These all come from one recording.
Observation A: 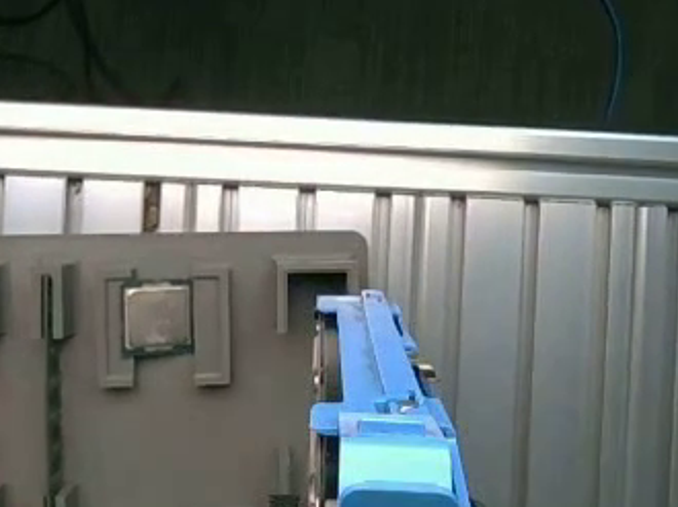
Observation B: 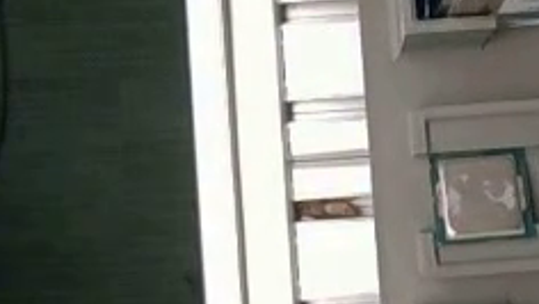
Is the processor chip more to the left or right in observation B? Right
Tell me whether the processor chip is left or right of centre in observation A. Left
